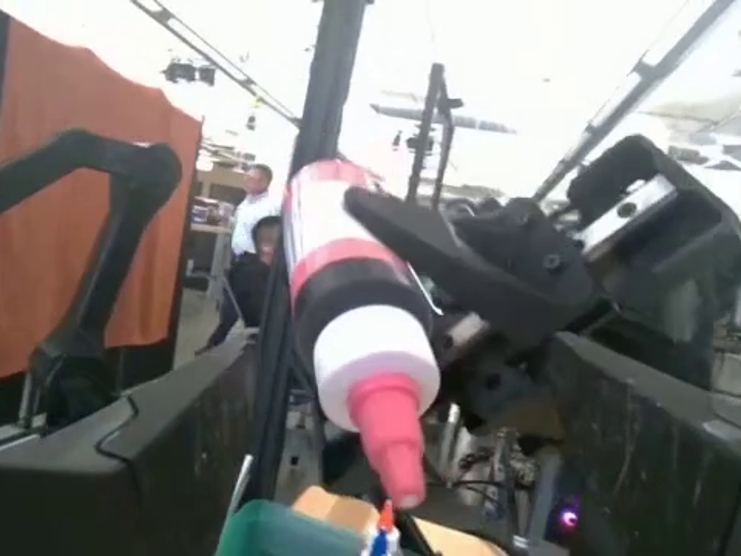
In its own frame, the gripper should go toward the bottle @ (362, 311) by 0.4 inches to the left and 0.3 inches up.
The camera is separated from the bottle @ (362, 311) by 4.5 inches.
